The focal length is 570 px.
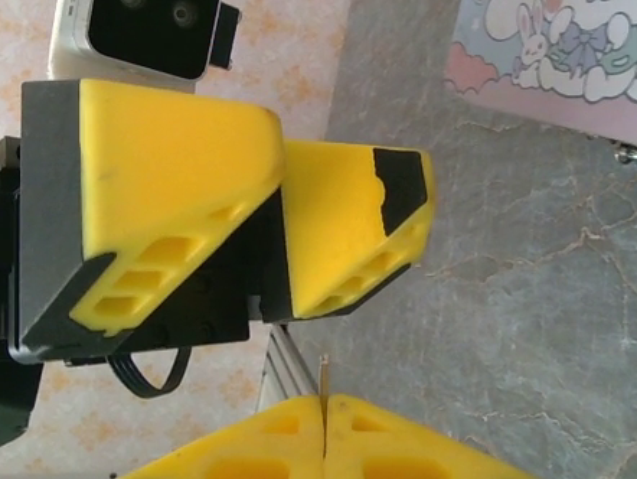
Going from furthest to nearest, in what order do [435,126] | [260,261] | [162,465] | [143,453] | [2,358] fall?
[143,453] > [435,126] > [260,261] > [2,358] > [162,465]

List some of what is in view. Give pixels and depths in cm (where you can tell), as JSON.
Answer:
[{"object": "tiny slim grey metal key", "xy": [323, 375]}, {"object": "pale cartoon-printed tin", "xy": [611, 0], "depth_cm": 16.2}]

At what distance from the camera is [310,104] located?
73.0cm

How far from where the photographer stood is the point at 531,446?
0.28 meters

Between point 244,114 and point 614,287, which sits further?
point 614,287

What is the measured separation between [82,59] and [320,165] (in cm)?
7.9

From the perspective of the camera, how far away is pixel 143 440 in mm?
776

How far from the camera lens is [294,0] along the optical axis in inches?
27.26

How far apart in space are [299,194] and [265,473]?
97 millimetres

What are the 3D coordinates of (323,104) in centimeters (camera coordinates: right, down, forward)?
(0.7, -17.7, 73.3)

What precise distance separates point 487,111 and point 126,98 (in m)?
0.29

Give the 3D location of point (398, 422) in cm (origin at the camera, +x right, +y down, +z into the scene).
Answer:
(1.1, 2.6, 8.2)

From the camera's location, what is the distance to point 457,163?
379 millimetres

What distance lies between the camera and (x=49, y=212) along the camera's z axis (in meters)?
0.10

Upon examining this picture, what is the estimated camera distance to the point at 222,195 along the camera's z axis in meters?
0.10

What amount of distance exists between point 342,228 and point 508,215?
0.20 metres

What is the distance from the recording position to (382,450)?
0.07 meters

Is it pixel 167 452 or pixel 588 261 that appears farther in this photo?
pixel 167 452
